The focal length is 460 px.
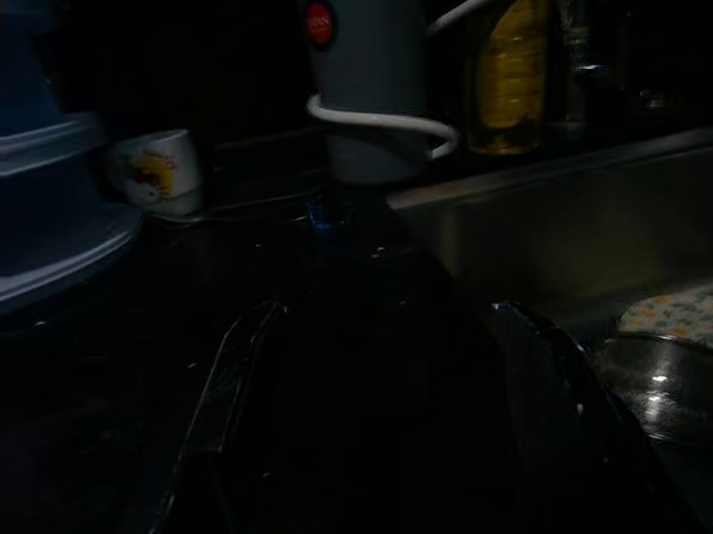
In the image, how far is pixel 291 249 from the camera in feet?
1.174

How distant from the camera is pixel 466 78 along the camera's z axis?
49.4cm

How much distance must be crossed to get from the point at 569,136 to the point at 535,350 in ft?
1.673

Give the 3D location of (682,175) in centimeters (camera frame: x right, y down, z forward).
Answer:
(36.3, -9.9, 50.9)

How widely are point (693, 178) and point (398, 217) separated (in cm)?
37.5

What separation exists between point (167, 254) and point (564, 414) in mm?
373

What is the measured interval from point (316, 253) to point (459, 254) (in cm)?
20.0

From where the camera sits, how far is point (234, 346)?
8.2 cm

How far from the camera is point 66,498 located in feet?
0.567

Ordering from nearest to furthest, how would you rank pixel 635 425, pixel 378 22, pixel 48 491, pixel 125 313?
pixel 635 425 → pixel 48 491 → pixel 125 313 → pixel 378 22

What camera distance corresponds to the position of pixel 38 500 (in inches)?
6.85

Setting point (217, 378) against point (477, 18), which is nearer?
point (217, 378)

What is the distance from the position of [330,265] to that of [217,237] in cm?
13.6

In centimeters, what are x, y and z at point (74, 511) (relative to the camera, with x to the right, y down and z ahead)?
(-10.7, 9.3, 16.7)

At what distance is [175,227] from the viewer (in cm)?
44.4

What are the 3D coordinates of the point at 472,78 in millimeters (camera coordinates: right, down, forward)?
(122, -200, 492)

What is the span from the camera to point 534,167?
0.494 meters

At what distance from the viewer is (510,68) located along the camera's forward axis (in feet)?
1.564

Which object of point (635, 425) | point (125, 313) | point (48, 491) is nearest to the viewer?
point (635, 425)

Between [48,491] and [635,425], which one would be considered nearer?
[635,425]

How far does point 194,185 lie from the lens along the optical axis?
476mm

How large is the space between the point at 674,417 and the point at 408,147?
354mm

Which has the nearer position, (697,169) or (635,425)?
(635,425)
